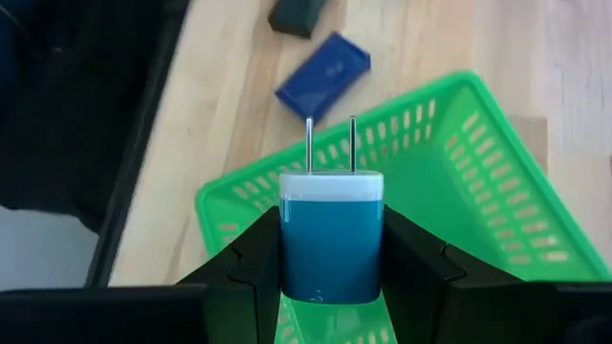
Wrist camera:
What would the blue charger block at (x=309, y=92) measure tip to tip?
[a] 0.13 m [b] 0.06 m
b
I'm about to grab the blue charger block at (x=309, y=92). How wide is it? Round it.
0.04 m
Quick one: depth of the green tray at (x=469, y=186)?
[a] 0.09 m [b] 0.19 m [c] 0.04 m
b
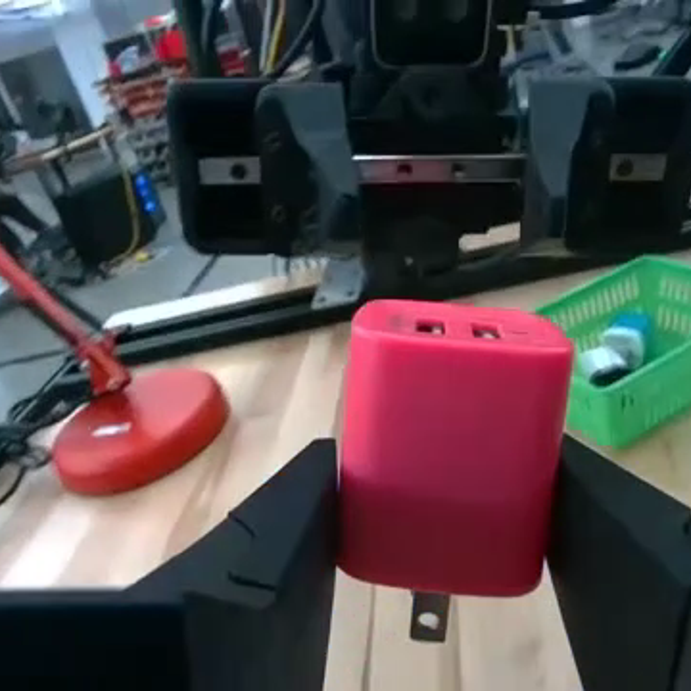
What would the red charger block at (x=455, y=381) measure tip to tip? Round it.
0.04 m
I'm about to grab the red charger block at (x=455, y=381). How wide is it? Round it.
0.03 m
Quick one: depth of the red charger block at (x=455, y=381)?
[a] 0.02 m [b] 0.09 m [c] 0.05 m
b
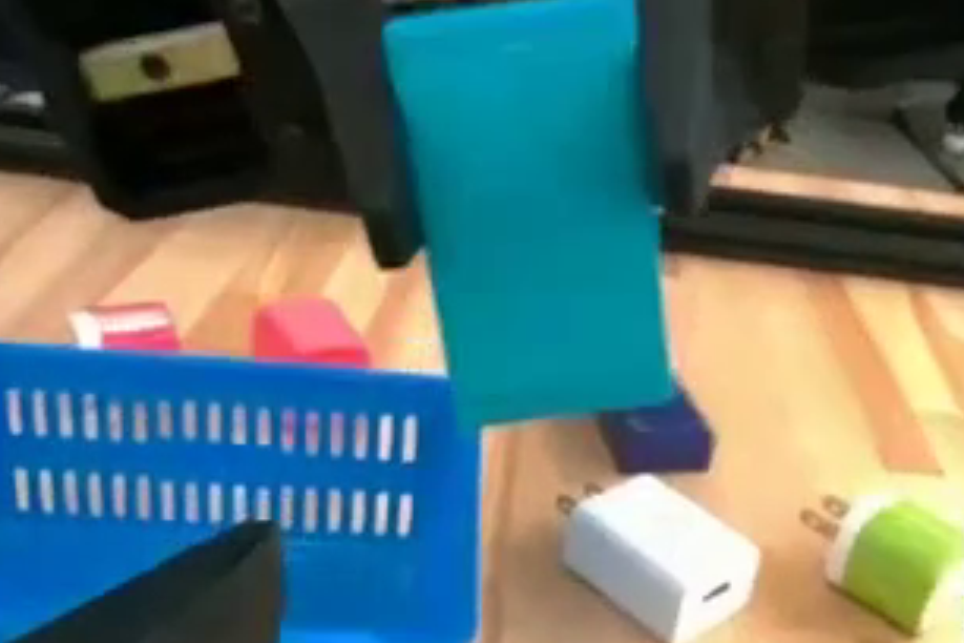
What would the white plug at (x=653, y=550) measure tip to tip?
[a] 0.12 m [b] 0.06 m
b
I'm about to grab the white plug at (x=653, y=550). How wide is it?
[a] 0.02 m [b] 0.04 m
b
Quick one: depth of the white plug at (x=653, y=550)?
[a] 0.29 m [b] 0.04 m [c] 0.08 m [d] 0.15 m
a
